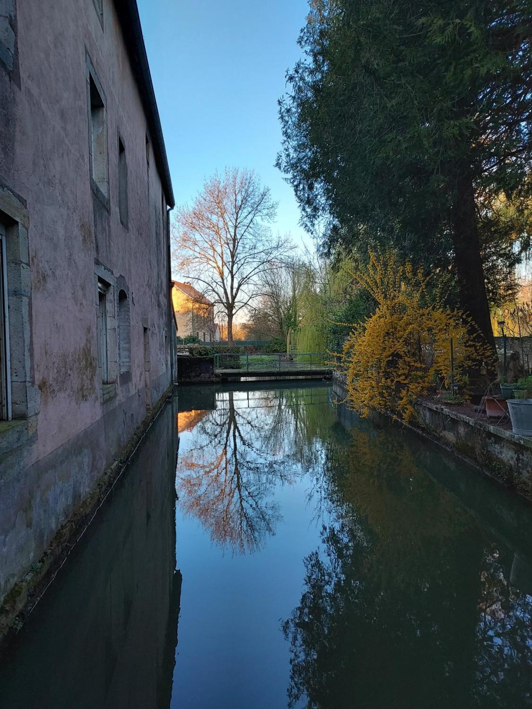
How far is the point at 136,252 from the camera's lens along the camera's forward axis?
871cm

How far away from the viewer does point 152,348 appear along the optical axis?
35.7ft

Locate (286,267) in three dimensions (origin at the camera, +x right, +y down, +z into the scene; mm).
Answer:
(1301, -5436, 27688)

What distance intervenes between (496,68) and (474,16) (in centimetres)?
77

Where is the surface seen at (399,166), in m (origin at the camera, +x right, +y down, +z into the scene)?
(1.94, -2.74, 6.44)

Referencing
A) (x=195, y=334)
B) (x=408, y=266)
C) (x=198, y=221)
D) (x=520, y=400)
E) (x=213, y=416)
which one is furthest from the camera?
(x=195, y=334)

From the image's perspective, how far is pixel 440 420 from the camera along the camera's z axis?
7227 mm

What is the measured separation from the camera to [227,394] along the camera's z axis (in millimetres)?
17328

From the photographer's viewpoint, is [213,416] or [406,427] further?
[213,416]

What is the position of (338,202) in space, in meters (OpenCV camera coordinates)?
(1.47, -3.07, 8.95)

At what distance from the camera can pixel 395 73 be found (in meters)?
5.46

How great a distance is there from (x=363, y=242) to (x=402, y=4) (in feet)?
16.3

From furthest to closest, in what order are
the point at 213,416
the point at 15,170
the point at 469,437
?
the point at 213,416 → the point at 469,437 → the point at 15,170

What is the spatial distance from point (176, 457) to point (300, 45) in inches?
339

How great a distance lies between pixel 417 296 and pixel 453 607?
6.33 meters

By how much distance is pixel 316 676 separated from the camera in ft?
7.48

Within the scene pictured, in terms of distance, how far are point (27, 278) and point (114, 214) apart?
367 centimetres

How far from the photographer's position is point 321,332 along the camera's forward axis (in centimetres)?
2381

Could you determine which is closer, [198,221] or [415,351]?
[415,351]

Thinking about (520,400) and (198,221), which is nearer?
(520,400)

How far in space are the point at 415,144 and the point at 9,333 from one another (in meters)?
5.23

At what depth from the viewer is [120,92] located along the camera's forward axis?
7191 millimetres

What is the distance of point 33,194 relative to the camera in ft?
10.8
